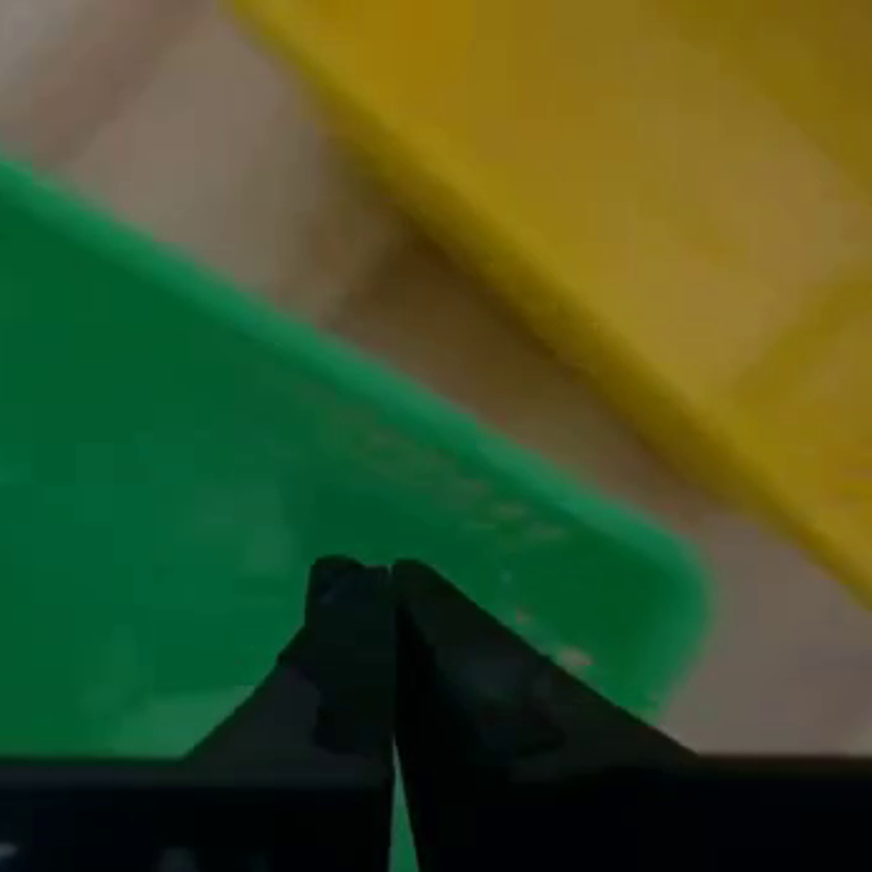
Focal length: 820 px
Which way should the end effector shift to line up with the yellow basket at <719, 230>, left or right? right
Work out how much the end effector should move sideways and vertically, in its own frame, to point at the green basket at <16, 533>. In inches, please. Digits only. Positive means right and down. (-3.1, 0.8)
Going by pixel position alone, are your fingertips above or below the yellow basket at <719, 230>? below
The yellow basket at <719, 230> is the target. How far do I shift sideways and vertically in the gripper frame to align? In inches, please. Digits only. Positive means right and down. (2.8, -1.7)
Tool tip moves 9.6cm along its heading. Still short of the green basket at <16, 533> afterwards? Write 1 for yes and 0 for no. 0
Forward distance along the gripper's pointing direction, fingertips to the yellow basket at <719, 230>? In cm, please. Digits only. 7.8
